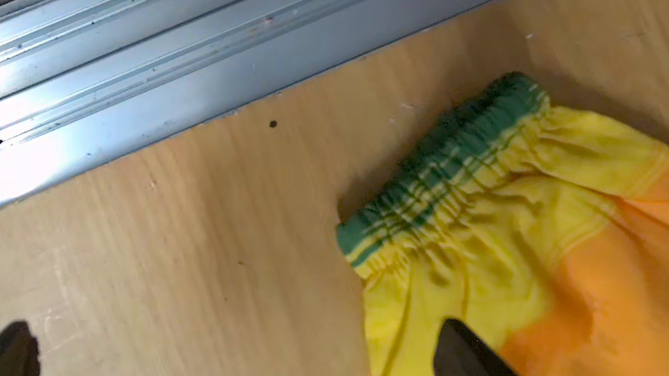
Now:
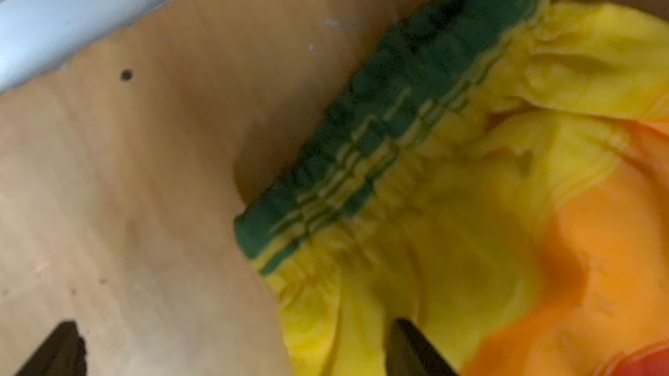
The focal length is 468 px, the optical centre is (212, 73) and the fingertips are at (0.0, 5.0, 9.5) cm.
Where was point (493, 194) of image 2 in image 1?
[514, 224]
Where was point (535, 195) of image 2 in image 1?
[546, 236]
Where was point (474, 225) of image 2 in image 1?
[501, 241]
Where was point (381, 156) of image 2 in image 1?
[438, 189]
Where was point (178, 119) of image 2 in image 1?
[302, 158]
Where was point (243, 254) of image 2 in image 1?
[341, 250]
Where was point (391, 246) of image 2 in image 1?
[444, 250]
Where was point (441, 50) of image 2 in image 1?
[478, 126]
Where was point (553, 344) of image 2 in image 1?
[569, 369]
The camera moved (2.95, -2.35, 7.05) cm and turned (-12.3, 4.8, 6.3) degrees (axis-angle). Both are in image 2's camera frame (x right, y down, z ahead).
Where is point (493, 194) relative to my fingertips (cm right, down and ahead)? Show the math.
Same point in image 1: (514, 224)
Lens distortion: small
Without the rotation = (514, 224) rotated by (12.3, -4.8, -6.3) degrees = (460, 86)
Shift in y = 86 − 194 = -108 px
Pixels from centre = 86 − 73 = 13 px
Depth = (focal length × move down − pixels from centre × move ahead) ÷ shift = (468 × (-2.35) − 13 × 7.05) ÷ (-108) = (-1099.8 − 91.65) ÷ (-108) = -1191.45 ÷ (-108) = 11.0 cm
Right of the camera = (x − centre x) × depth ÷ focal length = (493 − 212) × 11.0 ÷ 468 = 6.6 cm
Down from the camera = (y − centre y) × depth ÷ focal length = (194 − 73) × 11.0 ÷ 468 = 2.8 cm
Offset = (right, down, depth) − fingertips = (6.6, 2.8, 11.0) − (0.0, 5.0, 9.5) = (6.6, -2.2, 1.5) cm
If I closed now, would that point be between the fingertips? no
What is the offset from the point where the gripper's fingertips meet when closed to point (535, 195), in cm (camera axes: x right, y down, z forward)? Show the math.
Same point in image 1: (546, 236)
Lens distortion: small
Without the rotation = (546, 236) rotated by (12.3, -4.8, -6.3) degrees = (487, 93)
Shift in y = 93 − 195 = -102 px
Pixels from centre = 93 − 73 = 20 px
Depth = (focal length × move down − pixels from centre × move ahead) ÷ shift = (468 × (-2.35) − 20 × 7.05) ÷ (-102) = (-1099.8 − 141) ÷ (-102) = -1240.8 ÷ (-102) = 12.2 cm
Right of the camera ≈ 8.4 cm
Down from the camera ≈ 3.0 cm
Offset = (right, down, depth) − fingertips = (8.4, 3.0, 12.2) − (0.0, 5.0, 9.5) = (8.4, -2.0, 2.7) cm
If I closed now, would that point be between the fingertips? no
